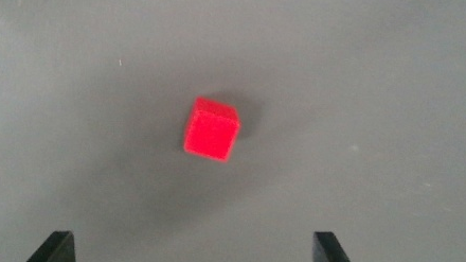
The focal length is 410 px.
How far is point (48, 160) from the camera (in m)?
0.354
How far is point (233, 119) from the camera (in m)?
0.319
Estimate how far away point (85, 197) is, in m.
0.367
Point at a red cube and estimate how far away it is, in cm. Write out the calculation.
Location: (213, 126)
Opposite edges: (187, 122), (236, 137)
Apparent size = sqrt((236 - 187)^2 + (137 - 122)^2) = 51 px
Real size: about 3.9 cm
Distance = focal length * real size / apparent size = 410 * 3.9 / 51 = 31.4 cm
